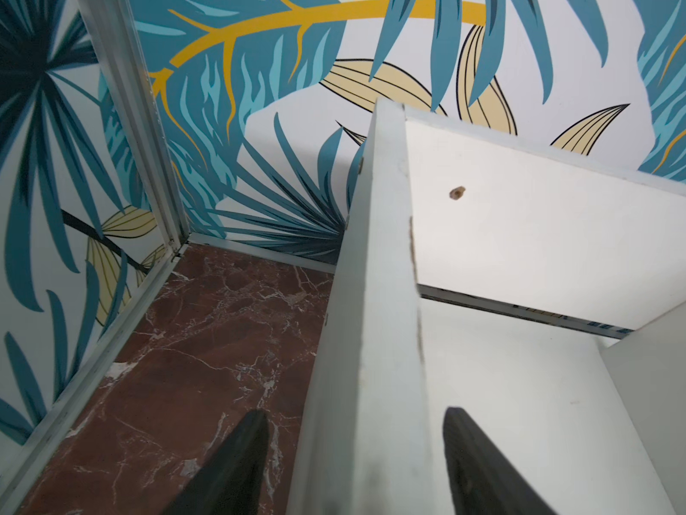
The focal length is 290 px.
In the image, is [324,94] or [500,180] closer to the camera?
[500,180]

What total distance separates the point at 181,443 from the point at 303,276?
0.871 ft

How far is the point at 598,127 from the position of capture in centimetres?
34.0

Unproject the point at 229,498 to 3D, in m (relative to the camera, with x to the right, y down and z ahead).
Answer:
(-0.030, 0.059, 0.077)

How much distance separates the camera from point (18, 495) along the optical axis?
29.4 cm

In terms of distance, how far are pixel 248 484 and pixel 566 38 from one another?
430 mm

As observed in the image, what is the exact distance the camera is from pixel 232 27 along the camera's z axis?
1.050ft

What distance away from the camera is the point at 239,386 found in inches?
14.87

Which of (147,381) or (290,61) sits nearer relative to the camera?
(290,61)

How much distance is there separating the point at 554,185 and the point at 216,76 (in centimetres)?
38.5

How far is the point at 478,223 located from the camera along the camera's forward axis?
5.17 inches

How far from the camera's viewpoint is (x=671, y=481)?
14.6 cm

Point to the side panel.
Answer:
(370, 313)

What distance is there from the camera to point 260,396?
375mm

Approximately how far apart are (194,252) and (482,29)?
0.49 m

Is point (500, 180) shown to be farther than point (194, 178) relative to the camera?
No

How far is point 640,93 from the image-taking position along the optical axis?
312 millimetres

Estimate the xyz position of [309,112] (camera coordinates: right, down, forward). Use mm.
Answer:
(-42, -174, 372)
